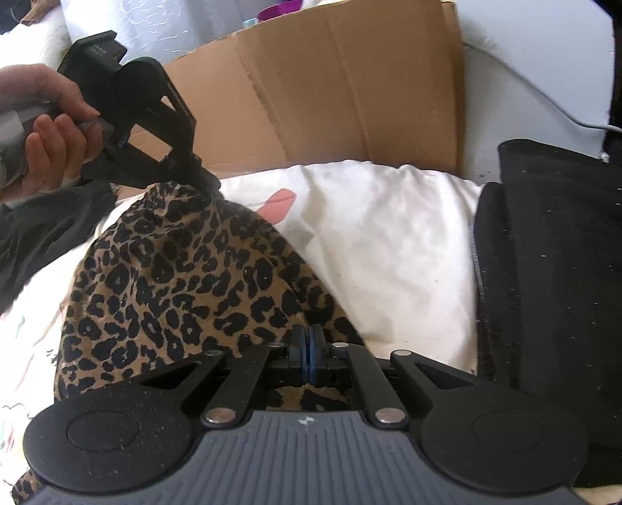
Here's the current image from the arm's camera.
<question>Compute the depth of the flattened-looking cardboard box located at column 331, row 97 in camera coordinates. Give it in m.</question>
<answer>It's roughly 0.306 m from the lens.</answer>
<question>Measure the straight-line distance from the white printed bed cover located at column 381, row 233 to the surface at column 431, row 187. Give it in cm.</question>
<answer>That's roughly 7.9 cm.</answer>
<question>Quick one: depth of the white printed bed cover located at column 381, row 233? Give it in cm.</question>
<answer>Close to 24.4 cm.</answer>
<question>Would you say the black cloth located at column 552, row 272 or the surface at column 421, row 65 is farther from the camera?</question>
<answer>The surface at column 421, row 65, by depth.</answer>
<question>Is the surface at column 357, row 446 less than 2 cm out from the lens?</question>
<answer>No</answer>
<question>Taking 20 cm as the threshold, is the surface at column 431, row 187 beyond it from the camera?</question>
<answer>Yes</answer>
